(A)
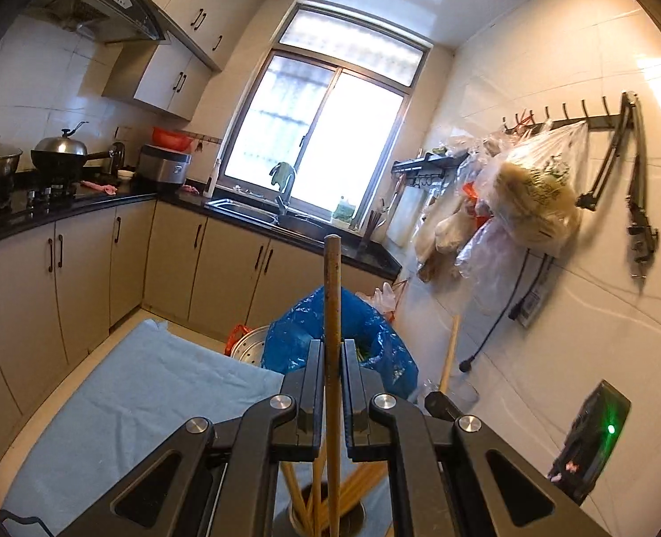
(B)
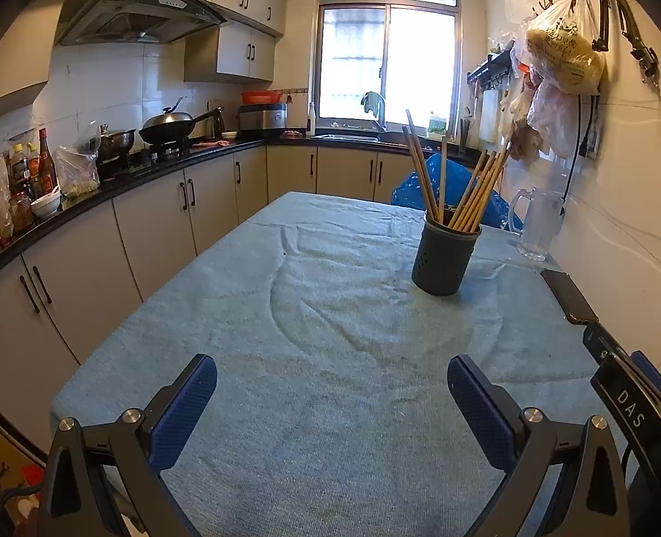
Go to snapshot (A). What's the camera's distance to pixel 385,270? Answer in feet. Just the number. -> 4.8
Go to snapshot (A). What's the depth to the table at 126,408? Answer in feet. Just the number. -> 0.9
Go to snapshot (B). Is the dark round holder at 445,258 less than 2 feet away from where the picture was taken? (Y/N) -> Y
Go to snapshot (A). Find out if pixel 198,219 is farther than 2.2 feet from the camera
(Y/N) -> Y
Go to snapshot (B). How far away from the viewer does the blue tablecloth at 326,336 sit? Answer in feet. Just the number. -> 0.9
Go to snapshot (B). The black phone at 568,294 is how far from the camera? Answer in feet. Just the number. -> 1.2
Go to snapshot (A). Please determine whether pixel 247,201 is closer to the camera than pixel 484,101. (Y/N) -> N
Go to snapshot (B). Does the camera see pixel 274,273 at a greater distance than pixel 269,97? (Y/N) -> N
